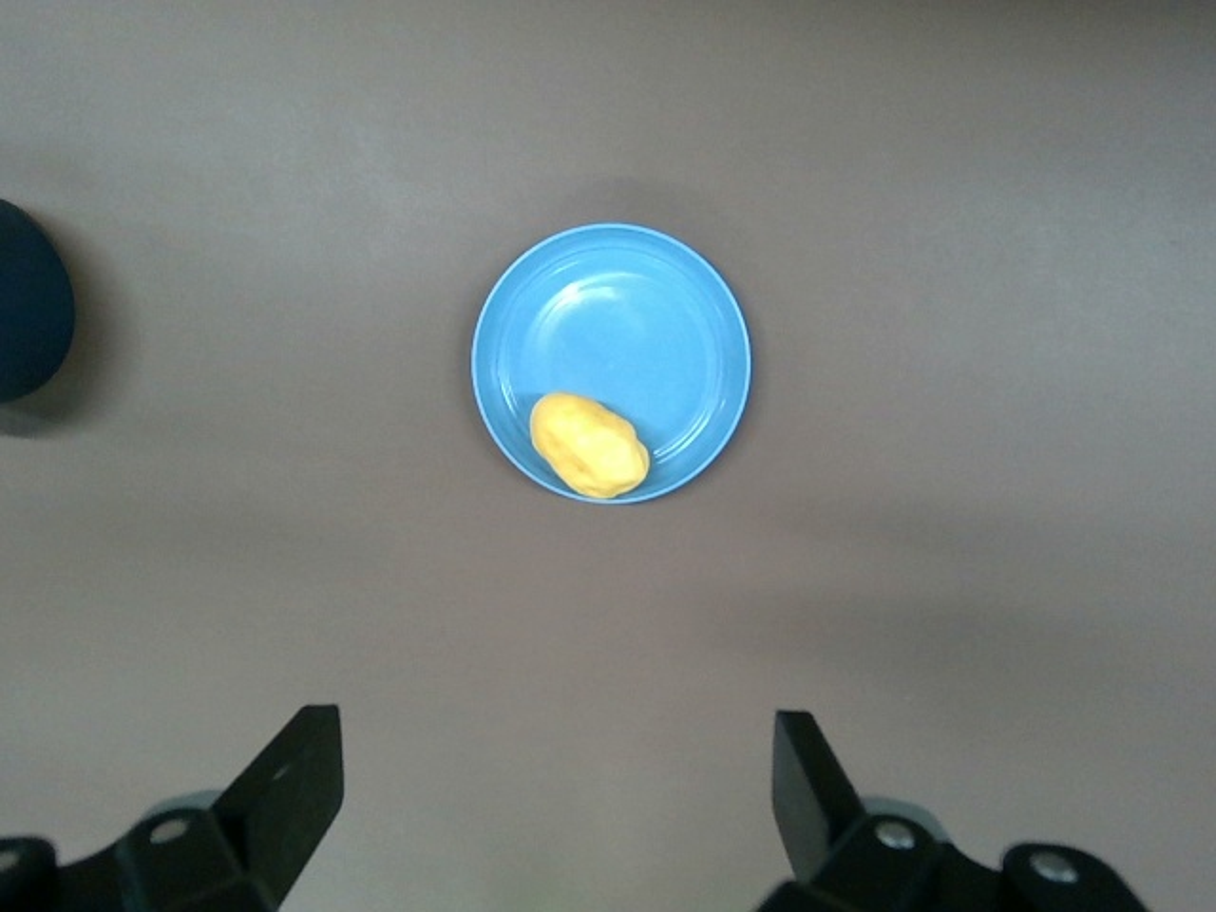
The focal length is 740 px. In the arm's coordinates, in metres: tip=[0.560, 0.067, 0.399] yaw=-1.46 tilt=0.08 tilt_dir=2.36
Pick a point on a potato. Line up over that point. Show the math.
Potato: at (586, 447)
Spot straight below the gripper: (622, 462)
Offset right in the image ~ -0.025 m
Offset up in the image ~ 0.011 m
Image right, in the arm's axes = (cos(yaw), sin(yaw)) = (cos(-1.46), sin(-1.46)) = (0.111, -0.994)
Image up, in the arm's axes = (-sin(yaw), cos(yaw)) = (0.994, 0.111)
Move = offset right * image right + offset up * image up = -0.025 * (0.111, -0.994) + 0.011 * (0.994, 0.111) = (0.008, 0.026) m
Goal = tip + move = (0.560, 0.067) + (0.008, 0.026) = (0.568, 0.093) m
Distance to move = sqrt(0.008**2 + 0.026**2) = 0.027 m
Lined up to begin with (within 0.02 m)? 0.027 >= 0.02, so no
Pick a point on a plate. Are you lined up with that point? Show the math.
Plate: at (646, 323)
Spot straight below the gripper: (622, 462)
Offset right in the image ~ 0.017 m
Offset up in the image ~ 0.095 m
Image right, in the arm's axes = (cos(yaw), sin(yaw)) = (cos(-1.46), sin(-1.46)) = (0.111, -0.994)
Image up, in the arm's axes = (-sin(yaw), cos(yaw)) = (0.994, 0.111)
Move = offset right * image right + offset up * image up = 0.017 * (0.111, -0.994) + 0.095 * (0.994, 0.111) = (0.096, -0.006) m
Goal = tip + move = (0.560, 0.067) + (0.096, -0.006) = (0.656, 0.061) m
Distance to move = sqrt(0.096**2 + (-0.006)**2) = 0.096 m
Lined up (within 0.02 m)? 0.096 >= 0.02, so no
